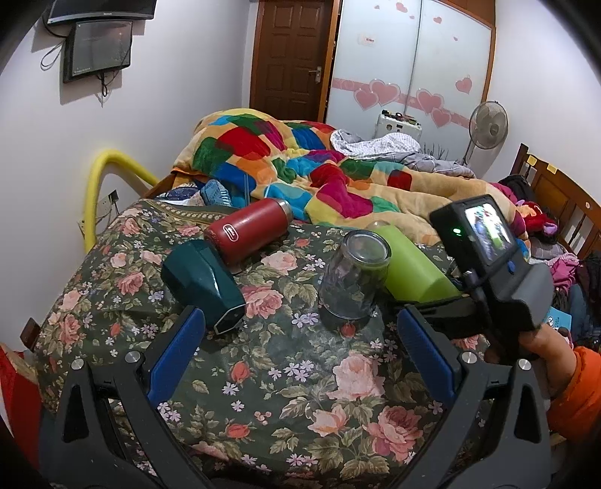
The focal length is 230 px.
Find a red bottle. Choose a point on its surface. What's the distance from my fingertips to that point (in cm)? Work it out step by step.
Where the fingertips would meet: at (300, 302), depth ≈ 13.1 cm
Red bottle: at (239, 235), depth ≈ 27.4 cm
Ahead = object depth - fingertip depth = 27.4 - 13.1 = 14.3 cm
Right of the fingertips ≈ -7.5 cm
Down from the fingertips ≈ -4.4 cm
Total distance = sqrt(ahead^2 + right^2 + down^2) = sqrt(14.3^2 + (-7.5)^2 + (-4.4)^2) = 16.7 cm
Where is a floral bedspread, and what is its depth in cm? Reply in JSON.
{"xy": [301, 400], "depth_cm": 18.1}
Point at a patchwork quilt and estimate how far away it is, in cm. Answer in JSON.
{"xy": [289, 160], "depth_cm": 79.2}
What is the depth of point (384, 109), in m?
1.721
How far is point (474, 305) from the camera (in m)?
0.134
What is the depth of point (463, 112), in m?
1.506
